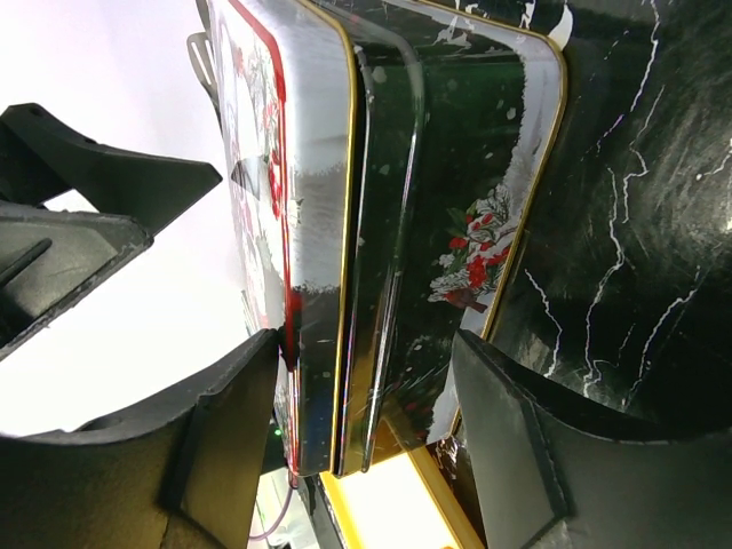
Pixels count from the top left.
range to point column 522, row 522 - 3.3 inches
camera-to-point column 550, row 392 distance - 3.5 inches
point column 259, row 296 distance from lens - 7.4 inches
